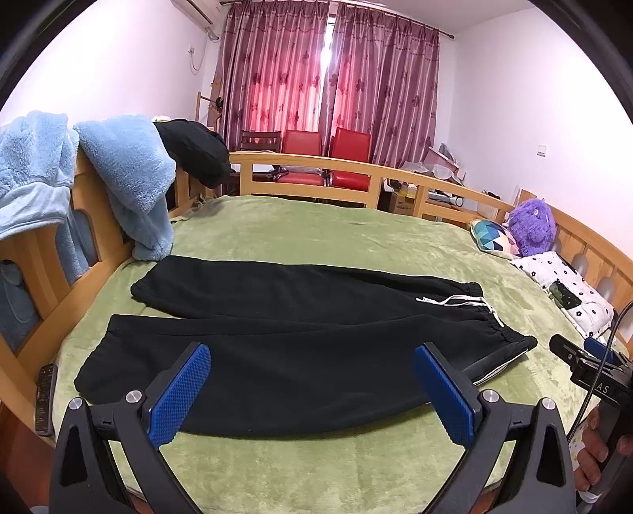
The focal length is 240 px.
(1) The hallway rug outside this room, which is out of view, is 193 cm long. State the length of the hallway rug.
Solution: 193 cm
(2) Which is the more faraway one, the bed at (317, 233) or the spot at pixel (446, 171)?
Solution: spot at pixel (446, 171)
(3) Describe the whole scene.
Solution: A pair of black pants with a white drawstring lies spread across a bed with a green cover and a wooden frame. Light blue fabric hangs over the left side, and pillows and a fluffy purple item sit on the right. Behind the bed are red chairs and patterned curtains, while a gripper with blue pads reaches in from the bottom.
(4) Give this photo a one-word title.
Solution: Bedroom
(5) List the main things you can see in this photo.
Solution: Black pants, a bed with a green cover, light blue fabric, pillows, a purple fluffy item, red chairs, curtains and gripper jaws with blue pads.
